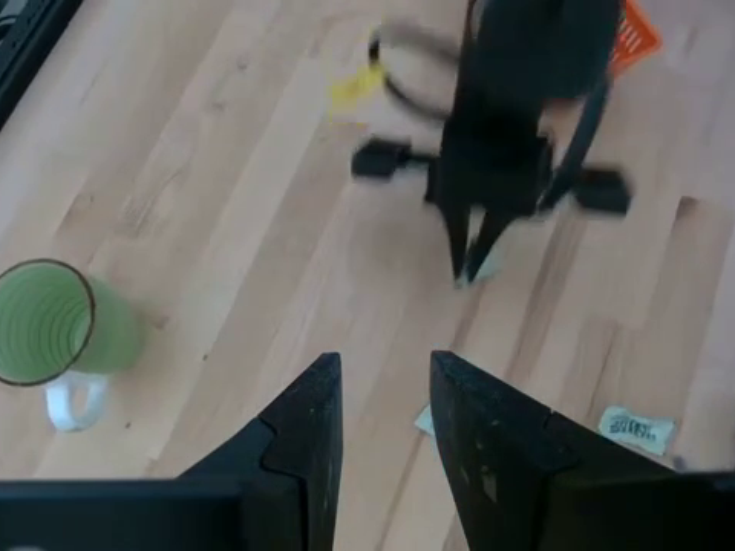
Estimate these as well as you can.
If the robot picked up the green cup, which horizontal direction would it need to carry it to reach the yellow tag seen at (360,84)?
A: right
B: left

A

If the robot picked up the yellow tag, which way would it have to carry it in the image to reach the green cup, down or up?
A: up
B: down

B

